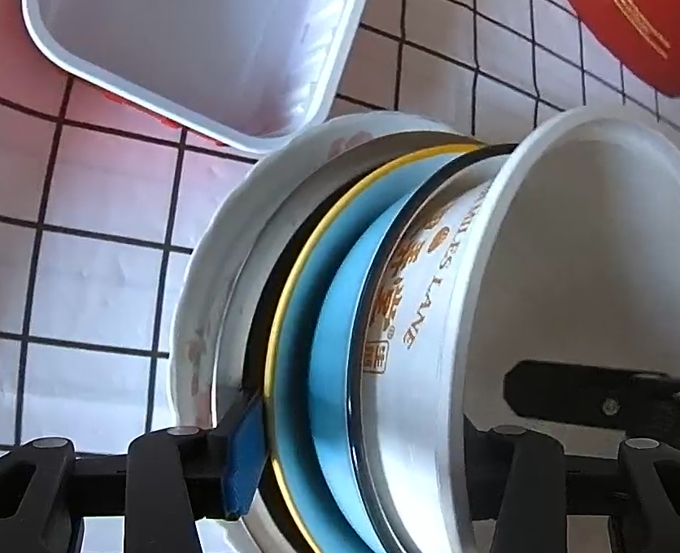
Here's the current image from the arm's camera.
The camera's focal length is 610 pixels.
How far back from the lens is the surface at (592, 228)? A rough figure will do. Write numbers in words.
eighteen centimetres
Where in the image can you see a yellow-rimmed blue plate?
(290, 372)
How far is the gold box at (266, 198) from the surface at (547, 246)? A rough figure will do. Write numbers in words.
gold box not found
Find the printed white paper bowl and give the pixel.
(595, 259)
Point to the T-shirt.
no T-shirt visible
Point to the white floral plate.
(200, 306)
